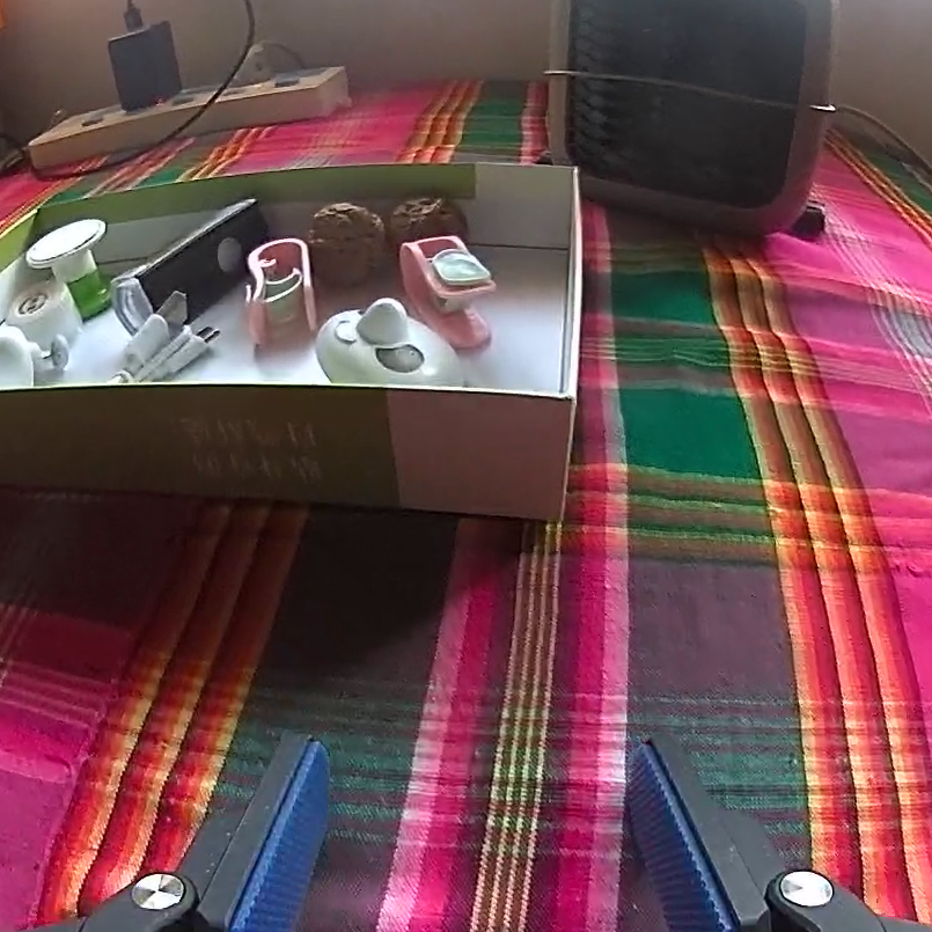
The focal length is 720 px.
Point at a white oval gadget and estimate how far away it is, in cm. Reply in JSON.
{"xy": [378, 347], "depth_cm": 17.2}
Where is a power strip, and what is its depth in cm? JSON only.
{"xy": [314, 92], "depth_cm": 39.4}
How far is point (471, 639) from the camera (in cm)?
14.6
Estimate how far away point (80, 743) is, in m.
0.13
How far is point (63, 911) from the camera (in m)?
0.11
